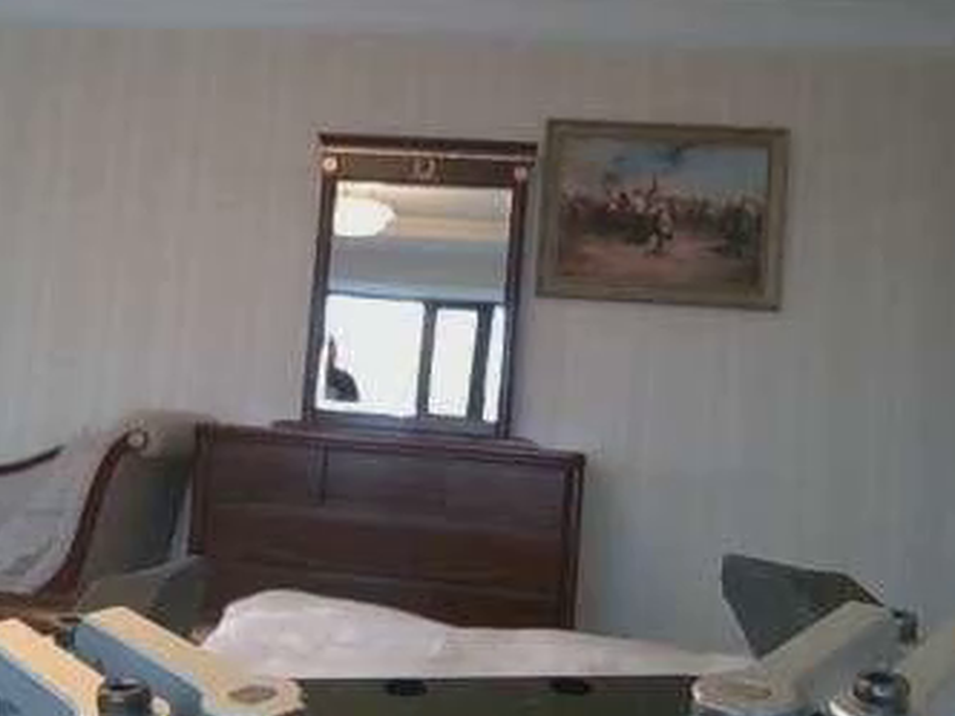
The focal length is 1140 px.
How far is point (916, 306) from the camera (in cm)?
364.8
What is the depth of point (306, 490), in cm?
334.6
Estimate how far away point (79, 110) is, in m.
4.03
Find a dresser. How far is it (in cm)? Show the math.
Position in the image: (415, 521)
Edges: (194, 515), (576, 535)
Span in pixels = √((576 − 194)² + (535 − 515)²) = 383 px
Actual span ≈ 112.8 cm
Depth = focal length × actual span ÷ span in pixels = 1140 × 112.8 ÷ 383 = 335.7 cm
